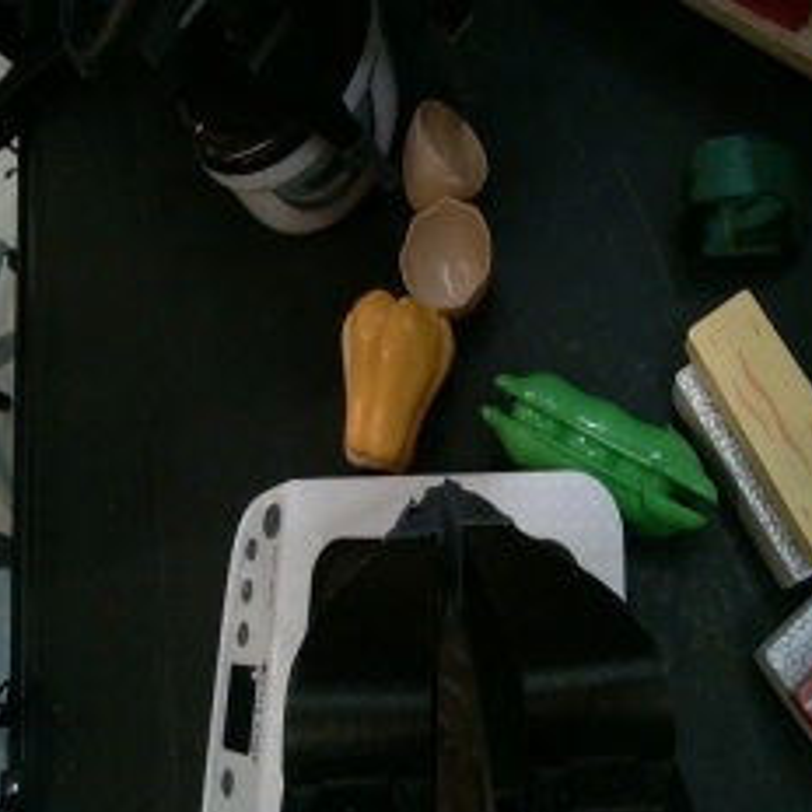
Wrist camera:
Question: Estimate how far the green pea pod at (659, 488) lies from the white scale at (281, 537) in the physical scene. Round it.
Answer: Roughly 16 centimetres.

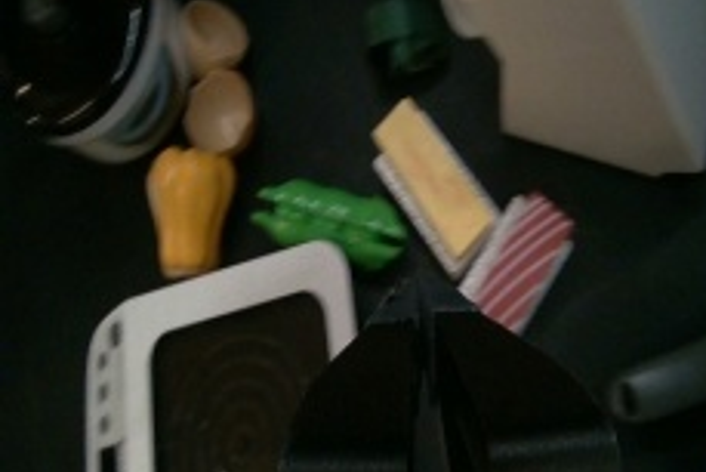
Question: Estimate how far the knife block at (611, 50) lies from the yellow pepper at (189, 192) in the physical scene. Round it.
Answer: Roughly 23 centimetres.

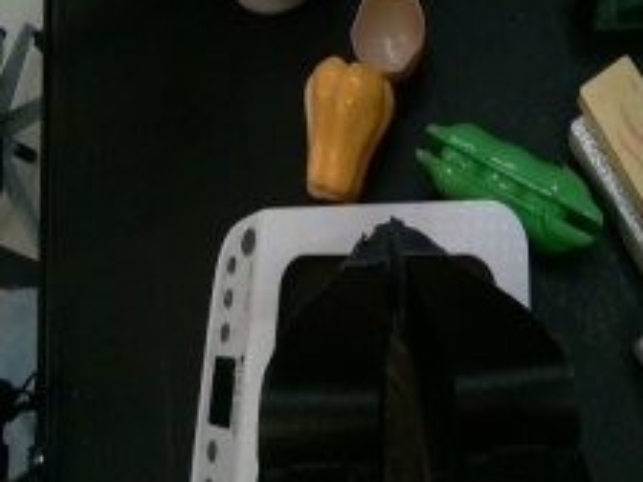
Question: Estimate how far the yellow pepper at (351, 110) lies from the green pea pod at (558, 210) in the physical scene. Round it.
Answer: Roughly 11 centimetres.

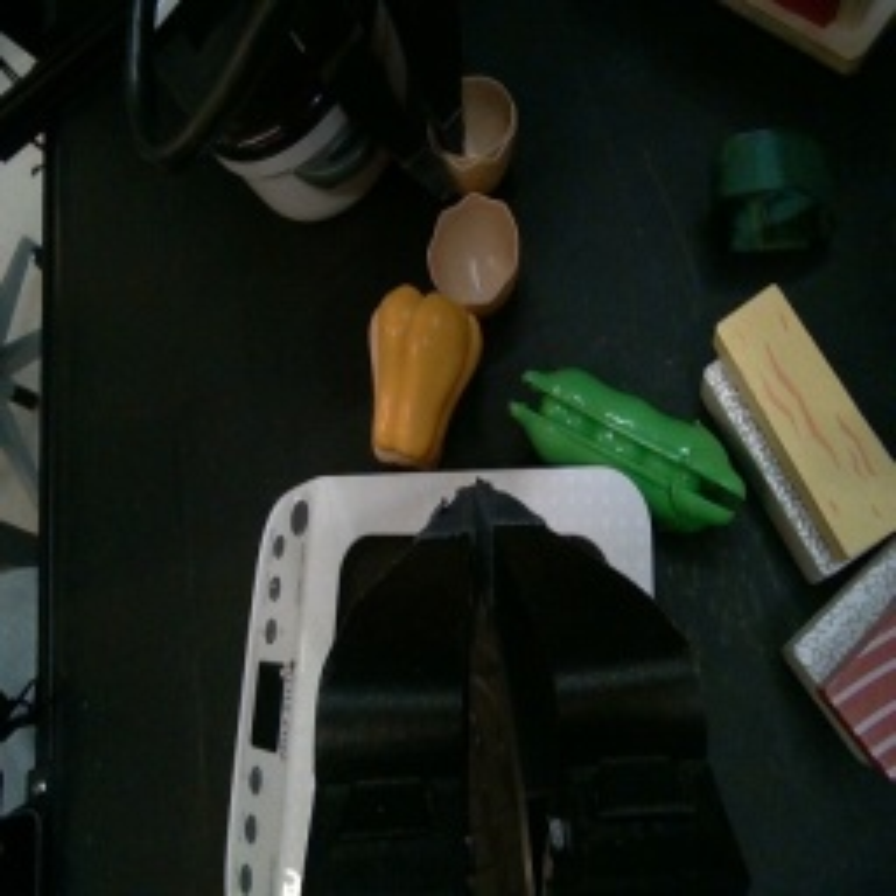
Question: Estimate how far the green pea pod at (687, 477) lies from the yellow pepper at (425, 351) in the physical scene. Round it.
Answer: Roughly 11 centimetres.

